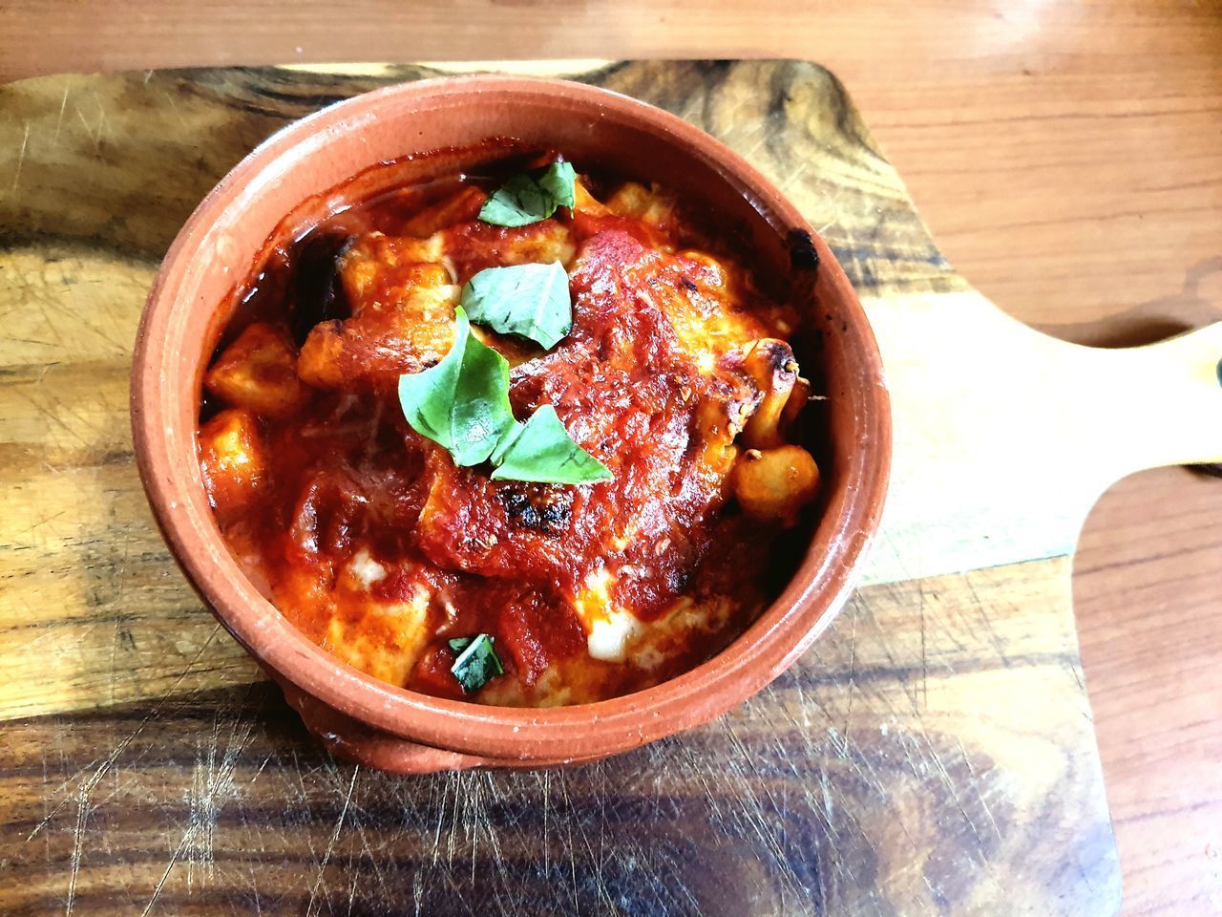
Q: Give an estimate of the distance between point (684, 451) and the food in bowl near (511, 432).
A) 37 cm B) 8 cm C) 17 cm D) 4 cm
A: D
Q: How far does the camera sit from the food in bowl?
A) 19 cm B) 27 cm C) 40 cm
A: B
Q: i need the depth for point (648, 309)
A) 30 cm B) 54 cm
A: A
